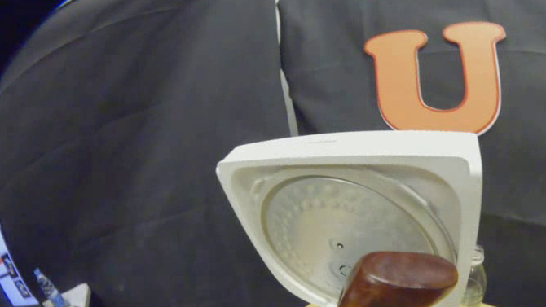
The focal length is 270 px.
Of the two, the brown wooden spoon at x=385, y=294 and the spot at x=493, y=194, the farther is the spot at x=493, y=194.
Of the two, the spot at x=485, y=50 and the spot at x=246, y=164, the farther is the spot at x=485, y=50.
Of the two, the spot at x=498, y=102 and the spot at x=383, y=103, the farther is the spot at x=383, y=103.
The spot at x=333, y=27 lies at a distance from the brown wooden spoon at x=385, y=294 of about 64 cm.
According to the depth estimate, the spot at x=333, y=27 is 55 cm from the camera.
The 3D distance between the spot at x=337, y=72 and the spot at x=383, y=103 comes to 14 cm.
